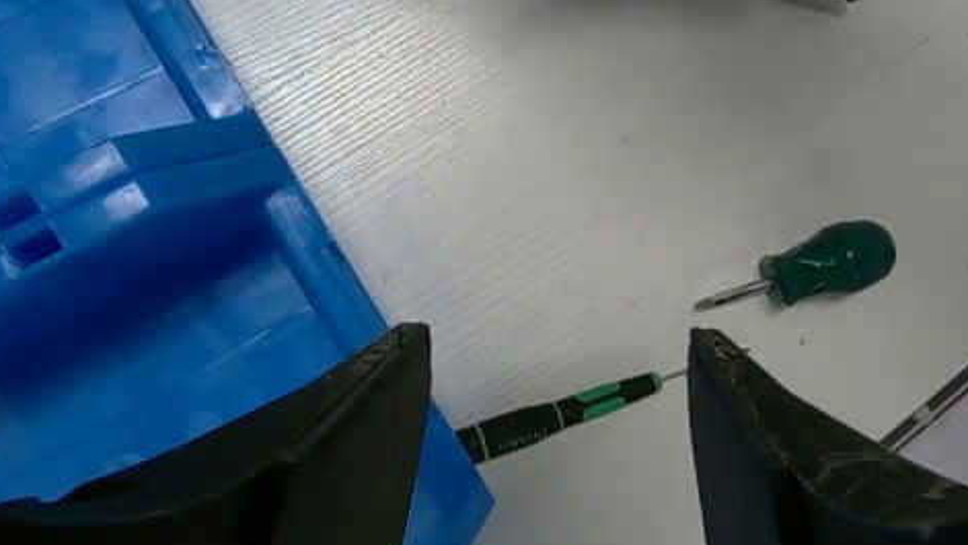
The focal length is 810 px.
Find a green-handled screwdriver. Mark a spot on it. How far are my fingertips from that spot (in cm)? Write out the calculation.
Where the fingertips would meet: at (555, 345), depth ~ 14.9 cm
Green-handled screwdriver: at (849, 256), depth ~ 37.4 cm
Forward = object depth - fingertip depth = 37.4 - 14.9 = 22.5 cm
Right of the fingertips ~ 12.8 cm
Down from the fingertips ~ -1.6 cm
Distance = sqrt(forward**2 + right**2 + down**2) = sqrt(22.5**2 + 12.8**2 + (-1.6)**2) = 25.9 cm
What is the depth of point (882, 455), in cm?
8.7
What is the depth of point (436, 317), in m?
0.348
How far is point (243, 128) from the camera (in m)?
0.269
